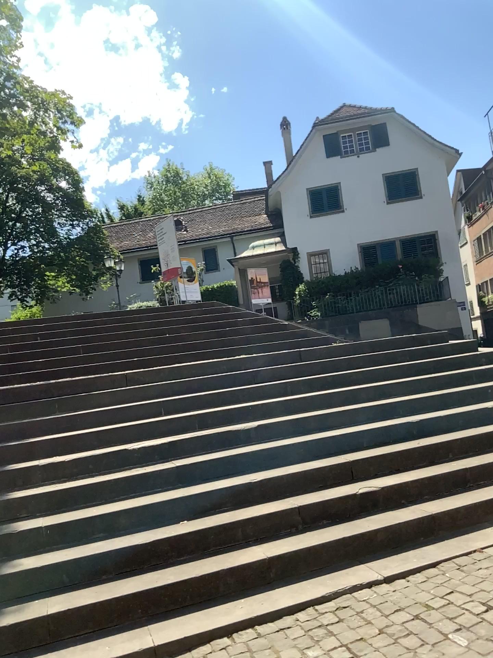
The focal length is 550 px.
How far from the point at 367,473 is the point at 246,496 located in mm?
974

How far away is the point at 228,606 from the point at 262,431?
6.54 ft

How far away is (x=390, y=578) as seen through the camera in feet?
9.94

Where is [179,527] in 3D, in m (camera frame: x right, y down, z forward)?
(-0.43, 1.28, 3.51)

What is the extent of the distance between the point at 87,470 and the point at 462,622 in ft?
8.98

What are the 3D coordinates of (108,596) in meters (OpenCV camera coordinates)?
(-0.75, 1.45, 2.96)

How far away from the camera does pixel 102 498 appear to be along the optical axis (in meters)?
3.79

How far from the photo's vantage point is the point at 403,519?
144 inches

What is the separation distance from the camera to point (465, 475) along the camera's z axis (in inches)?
166

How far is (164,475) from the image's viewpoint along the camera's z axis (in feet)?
13.4

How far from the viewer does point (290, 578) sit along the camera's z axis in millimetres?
3141

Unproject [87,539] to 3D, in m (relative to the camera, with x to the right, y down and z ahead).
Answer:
(-0.99, 1.32, 3.40)

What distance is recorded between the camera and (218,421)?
16.3 feet

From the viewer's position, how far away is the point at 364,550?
3365 millimetres

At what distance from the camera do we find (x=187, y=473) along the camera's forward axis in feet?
13.5
